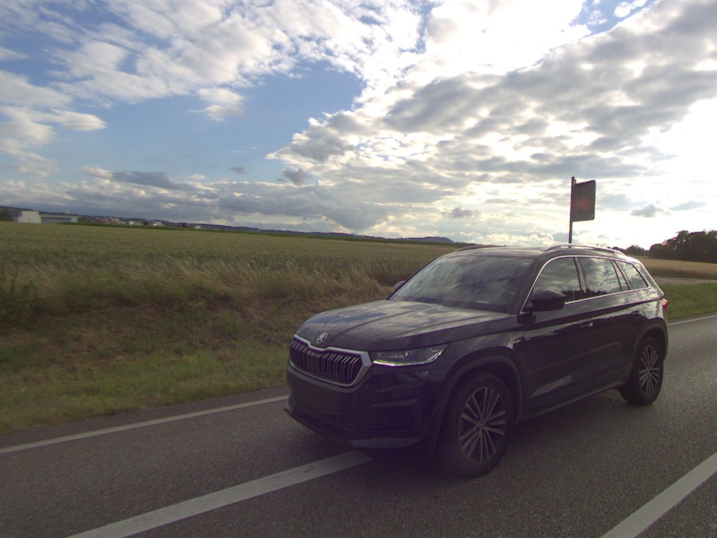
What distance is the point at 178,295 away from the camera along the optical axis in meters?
9.74

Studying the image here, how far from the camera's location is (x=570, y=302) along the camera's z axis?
4.12m

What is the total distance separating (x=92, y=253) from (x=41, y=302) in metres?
6.65

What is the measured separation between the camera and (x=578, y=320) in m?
4.17

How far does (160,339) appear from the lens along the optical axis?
879 cm

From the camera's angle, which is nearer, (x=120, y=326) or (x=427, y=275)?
(x=427, y=275)

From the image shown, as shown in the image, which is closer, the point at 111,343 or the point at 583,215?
the point at 111,343

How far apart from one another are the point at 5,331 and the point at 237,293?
3924 millimetres

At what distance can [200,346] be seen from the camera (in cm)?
893

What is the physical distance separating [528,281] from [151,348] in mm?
6719

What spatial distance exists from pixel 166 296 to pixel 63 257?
5974 millimetres

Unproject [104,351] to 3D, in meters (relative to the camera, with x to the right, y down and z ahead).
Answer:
(-3.97, 1.25, 8.08)

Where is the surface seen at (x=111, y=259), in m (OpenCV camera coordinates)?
(-6.68, -0.26, 13.87)

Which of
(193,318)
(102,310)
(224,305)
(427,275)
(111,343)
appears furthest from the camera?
(224,305)

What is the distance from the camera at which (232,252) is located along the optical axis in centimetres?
1818

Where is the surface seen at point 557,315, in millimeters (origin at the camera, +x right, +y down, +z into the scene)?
(1621, 365, 3860)

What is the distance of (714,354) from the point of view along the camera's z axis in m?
7.52

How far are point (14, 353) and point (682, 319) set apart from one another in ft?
47.4

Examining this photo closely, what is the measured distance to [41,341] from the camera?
7952mm

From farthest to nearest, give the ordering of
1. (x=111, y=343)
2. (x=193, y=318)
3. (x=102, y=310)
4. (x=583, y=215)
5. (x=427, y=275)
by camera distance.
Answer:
(x=583, y=215) > (x=193, y=318) > (x=102, y=310) > (x=111, y=343) > (x=427, y=275)

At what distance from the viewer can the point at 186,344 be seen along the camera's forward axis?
8856 millimetres

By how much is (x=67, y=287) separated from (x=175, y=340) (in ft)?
6.58

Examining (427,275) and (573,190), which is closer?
(427,275)
